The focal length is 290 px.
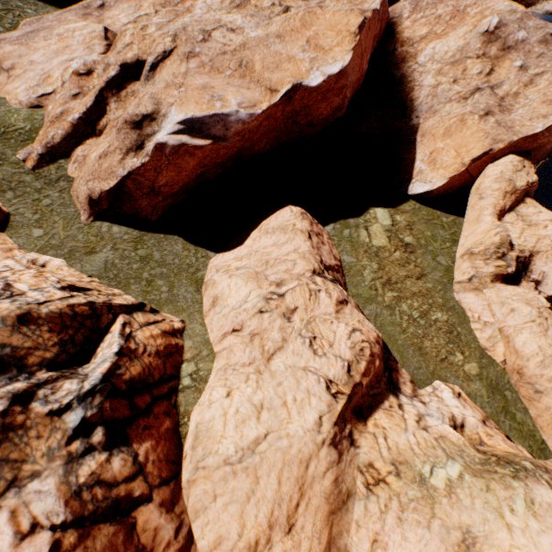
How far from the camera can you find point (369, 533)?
1201 cm

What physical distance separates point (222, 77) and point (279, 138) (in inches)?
261

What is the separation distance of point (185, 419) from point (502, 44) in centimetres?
4315

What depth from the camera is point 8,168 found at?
72.4ft

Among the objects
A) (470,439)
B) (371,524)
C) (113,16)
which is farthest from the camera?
(113,16)

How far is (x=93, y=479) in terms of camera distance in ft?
33.1

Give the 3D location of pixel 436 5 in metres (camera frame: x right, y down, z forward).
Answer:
(19.30, -32.52, 35.00)

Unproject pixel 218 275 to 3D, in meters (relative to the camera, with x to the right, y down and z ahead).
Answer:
(-3.73, -0.02, 18.82)

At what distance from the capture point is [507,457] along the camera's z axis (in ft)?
42.3

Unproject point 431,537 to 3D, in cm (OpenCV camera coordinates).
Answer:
(602, 1013, 1116)

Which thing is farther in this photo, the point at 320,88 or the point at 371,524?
the point at 320,88

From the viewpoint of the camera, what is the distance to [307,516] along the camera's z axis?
463 inches

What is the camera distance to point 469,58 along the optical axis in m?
30.7

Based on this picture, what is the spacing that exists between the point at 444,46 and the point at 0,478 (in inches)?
1928

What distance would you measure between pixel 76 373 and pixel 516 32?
45.8 meters

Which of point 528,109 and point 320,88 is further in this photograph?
point 528,109

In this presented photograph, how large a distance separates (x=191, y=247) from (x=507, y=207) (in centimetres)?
2445

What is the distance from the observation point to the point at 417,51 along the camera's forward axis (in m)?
34.7

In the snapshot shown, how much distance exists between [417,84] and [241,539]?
41.0 metres

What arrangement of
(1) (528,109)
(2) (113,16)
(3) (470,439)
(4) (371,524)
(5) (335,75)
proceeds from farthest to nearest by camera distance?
(2) (113,16), (1) (528,109), (5) (335,75), (3) (470,439), (4) (371,524)

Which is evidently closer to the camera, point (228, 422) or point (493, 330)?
point (228, 422)

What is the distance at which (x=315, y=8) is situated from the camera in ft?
89.0

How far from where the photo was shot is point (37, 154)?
22.6 metres
